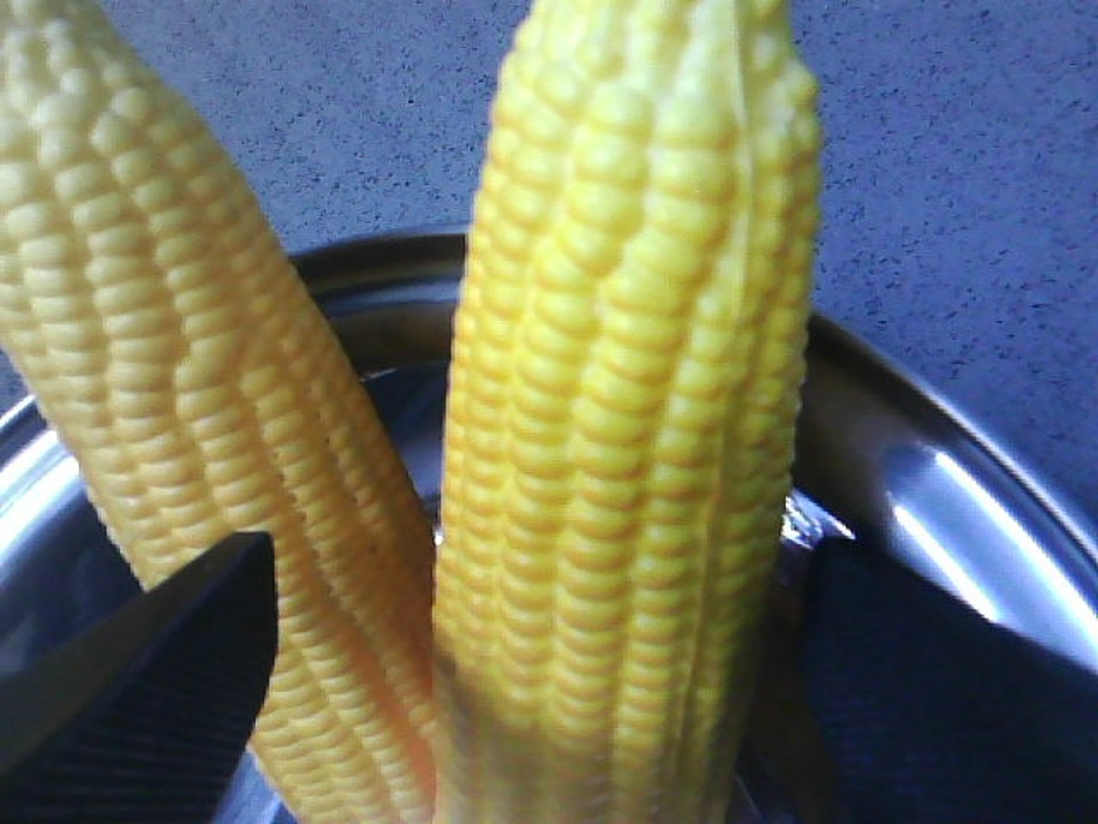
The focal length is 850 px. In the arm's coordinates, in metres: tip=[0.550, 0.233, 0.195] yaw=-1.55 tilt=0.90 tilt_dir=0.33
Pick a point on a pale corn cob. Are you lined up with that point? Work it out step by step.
Pale corn cob: at (627, 369)
Spot straight below the gripper: (551, 595)
Gap right in the image ≈ 0.020 m
Gap up in the image ≈ 0.016 m
Image right, in the arm's axes = (cos(yaw), sin(yaw)) = (cos(-1.55), sin(-1.55)) = (0.021, -1.000)
Image up, in the arm's axes = (-sin(yaw), cos(yaw)) = (1.000, 0.021)
Move = gap right × image right + gap up × image up = 0.020 × (0.021, -1.000) + 0.016 × (1.000, 0.021) = (0.016, -0.020) m
Target = tip + move = (0.550, 0.233) + (0.016, -0.020) = (0.566, 0.213) m
Length of the move = √(0.016² + (-0.020)²) = 0.026 m
Lined up (within 0.02 m)? 0.026 ≥ 0.02, so no
